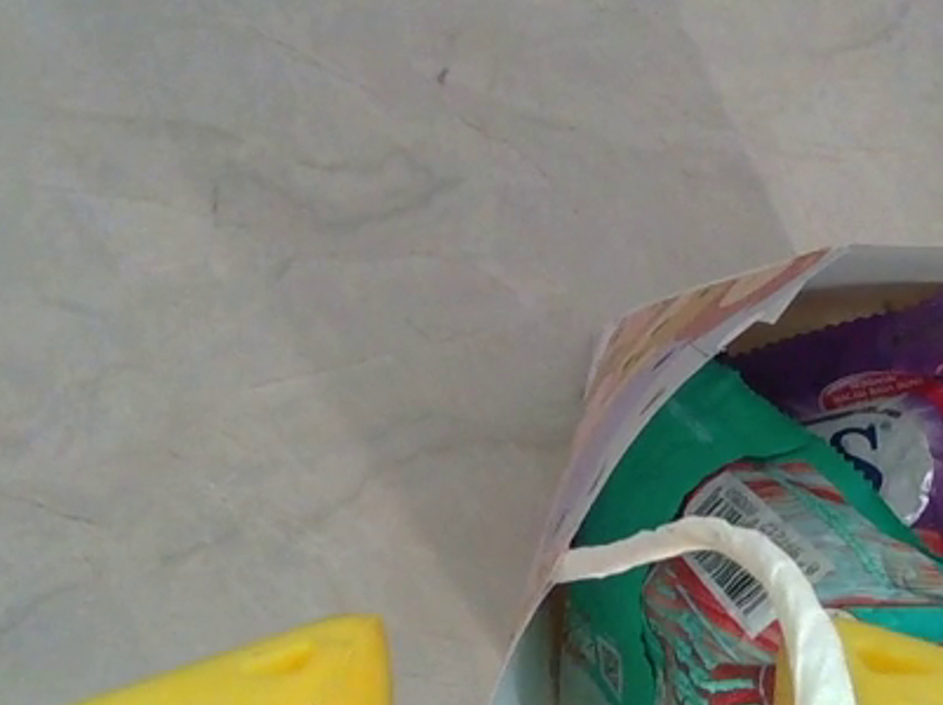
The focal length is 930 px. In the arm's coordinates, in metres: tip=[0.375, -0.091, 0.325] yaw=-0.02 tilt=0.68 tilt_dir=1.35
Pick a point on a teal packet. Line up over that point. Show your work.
Teal packet: at (607, 666)
Going straight down, the gripper lands at: (461, 551)
Offset right in the picture ≈ 0.021 m
Offset up in the picture ≈ -0.015 m
Picture right, in the arm's axes = (cos(yaw), sin(yaw)) = (cos(-0.02), sin(-0.02)) = (1.000, -0.020)
Picture up, in the arm's axes = (-sin(yaw), cos(yaw)) = (0.020, 1.000)
Move = offset right × picture right + offset up × picture up = 0.021 × (1.000, -0.020) + (-0.015) × (0.020, 1.000) = (0.021, -0.015) m
New position = tip + move = (0.375, -0.091) + (0.021, -0.015) = (0.396, -0.106) m
Length of the move = √(0.021² + (-0.015)²) = 0.026 m
Lined up before moving (within 0.02 m)? 0.026 ≥ 0.02, so no
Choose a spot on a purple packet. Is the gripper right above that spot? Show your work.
Purple packet: at (885, 384)
Going straight down, the gripper lands at: (461, 551)
Offset right in the picture ≈ 0.096 m
Offset up in the picture ≈ 0.047 m
Picture right, in the arm's axes = (cos(yaw), sin(yaw)) = (cos(-0.02), sin(-0.02)) = (1.000, -0.020)
Picture up, in the arm's axes = (-sin(yaw), cos(yaw)) = (0.020, 1.000)
Move = offset right × picture right + offset up × picture up = 0.096 × (1.000, -0.020) + 0.047 × (0.020, 1.000) = (0.097, 0.045) m
New position = tip + move = (0.375, -0.091) + (0.097, 0.045) = (0.472, -0.046) m
Length of the move = √(0.097² + 0.045²) = 0.107 m
Lined up (within 0.02 m)? 0.107 ≥ 0.02, so no
